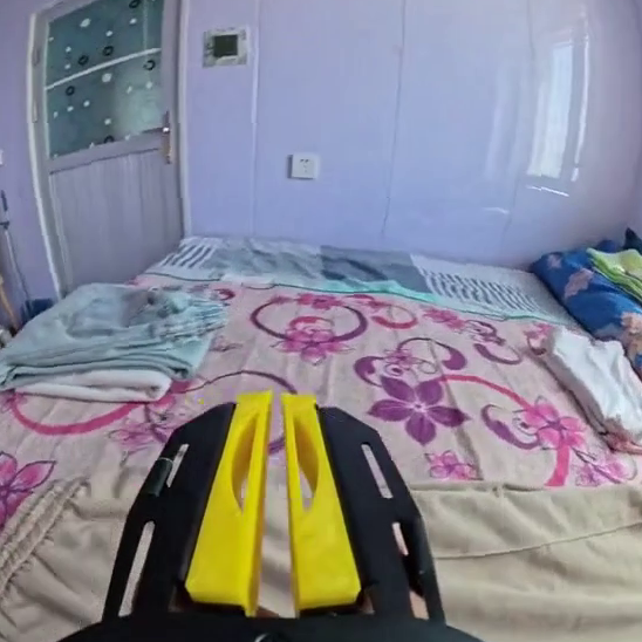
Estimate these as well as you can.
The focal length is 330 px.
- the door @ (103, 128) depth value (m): 1.92
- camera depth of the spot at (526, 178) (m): 1.96
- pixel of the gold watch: Gold watch not found
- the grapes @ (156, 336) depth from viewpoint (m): Not in frame
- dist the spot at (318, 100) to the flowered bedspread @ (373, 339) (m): 1.67
